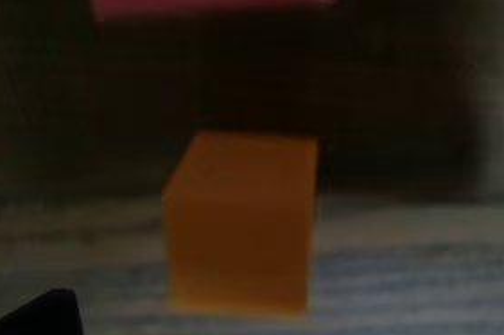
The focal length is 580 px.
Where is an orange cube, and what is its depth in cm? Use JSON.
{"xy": [241, 223], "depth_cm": 10.0}
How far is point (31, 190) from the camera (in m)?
0.129
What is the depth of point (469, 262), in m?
0.133
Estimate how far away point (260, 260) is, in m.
0.103
